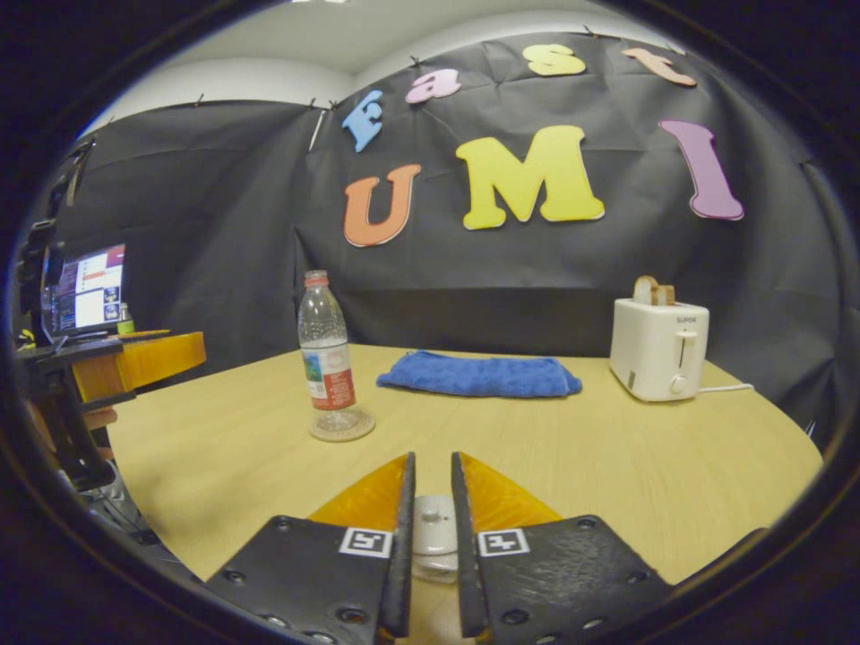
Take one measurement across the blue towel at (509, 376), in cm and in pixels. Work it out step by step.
True size ≈ 35.2 cm
Edge pixels: (387, 370), (581, 381)
Size in pixels = sqrt((581 - 387)^2 + (381 - 370)^2) = 194 px
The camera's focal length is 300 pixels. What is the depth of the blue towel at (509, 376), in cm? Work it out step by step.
Distance from the camera = focal length * true size / size in pixels = 300 * 35.2 / 194 = 54.4 cm
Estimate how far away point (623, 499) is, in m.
0.183
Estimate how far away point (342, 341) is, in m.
0.351
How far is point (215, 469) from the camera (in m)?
0.238
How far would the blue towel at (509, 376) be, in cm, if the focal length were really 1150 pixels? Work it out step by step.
Distance from the camera = focal length * true size / size in pixels = 1150 * 35.2 / 194 = 208.7 cm
